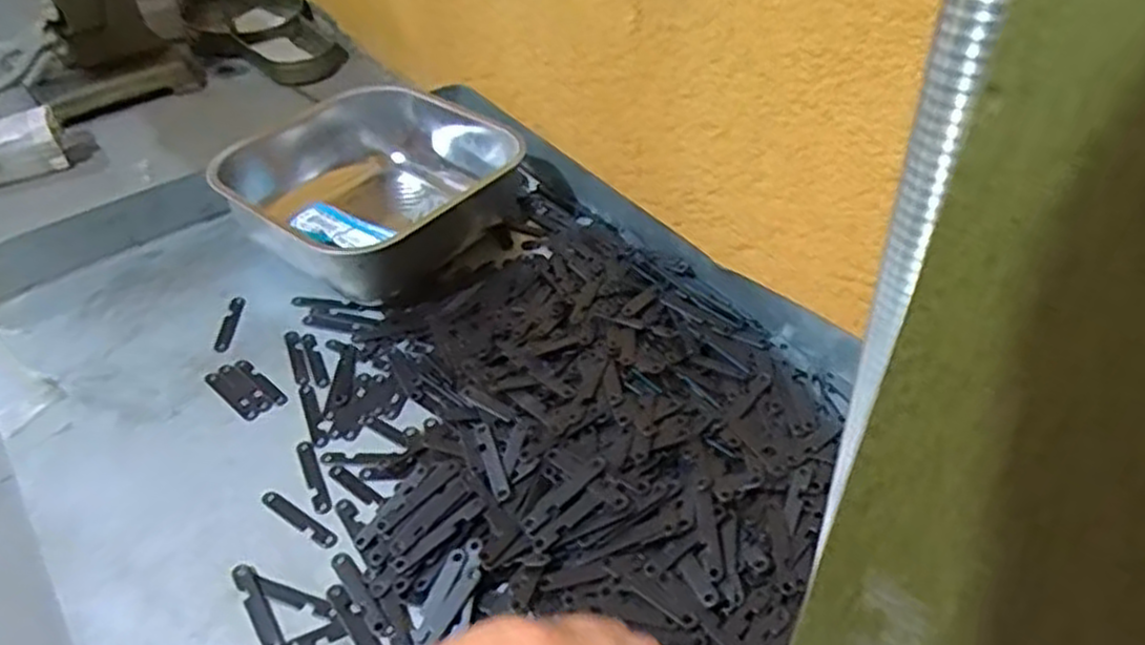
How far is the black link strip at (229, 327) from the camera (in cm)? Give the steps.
Endpoints: (240, 296), (219, 352)
Physical span ≈ 3.9 cm
Apparent span = √((240 - 219)² + (352 - 296)²) = 60 px
Focal length ≈ 810 px
Distance = focal length × physical span / apparent span = 810 × 3.9 / 60 = 52.6 cm
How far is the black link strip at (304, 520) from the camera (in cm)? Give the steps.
Endpoints: (263, 494), (334, 545)
Physical span ≈ 4.5 cm
Apparent span = √((334 - 263)² + (545 - 494)²) = 87 px
Distance = focal length × physical span / apparent span = 810 × 4.5 / 87 = 41.9 cm
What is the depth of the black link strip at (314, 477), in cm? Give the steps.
Endpoints: (302, 441), (325, 513)
Physical span ≈ 4.0 cm
Apparent span = √((325 - 302)² + (513 - 441)²) = 76 px
Distance = focal length × physical span / apparent span = 810 × 4.0 / 76 = 42.6 cm
